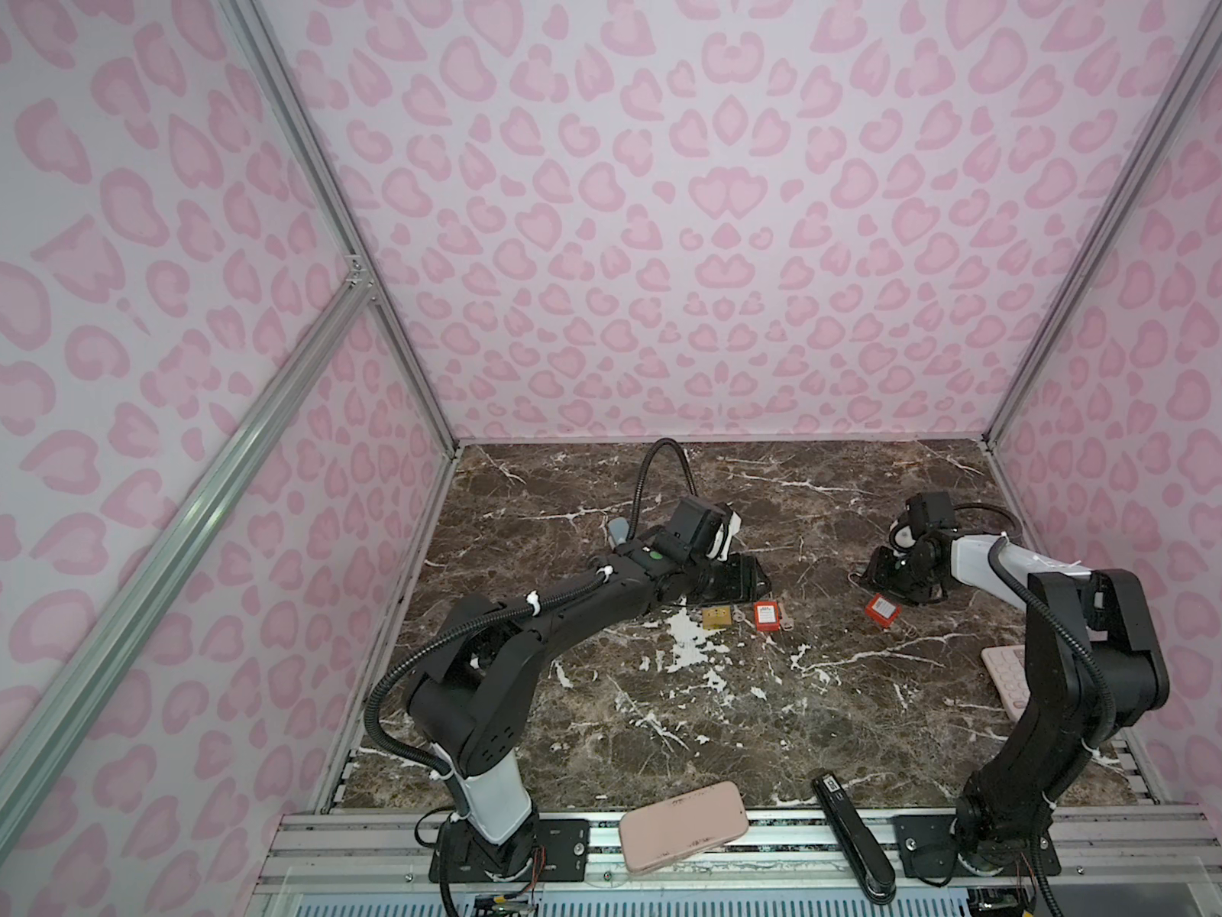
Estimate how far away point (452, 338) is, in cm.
107.3
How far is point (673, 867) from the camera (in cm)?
73.6
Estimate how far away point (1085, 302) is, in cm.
98.3
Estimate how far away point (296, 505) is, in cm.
82.2
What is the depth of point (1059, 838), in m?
0.760
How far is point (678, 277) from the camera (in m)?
0.992
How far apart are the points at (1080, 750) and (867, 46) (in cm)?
86.8
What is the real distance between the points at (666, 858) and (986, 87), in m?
1.108
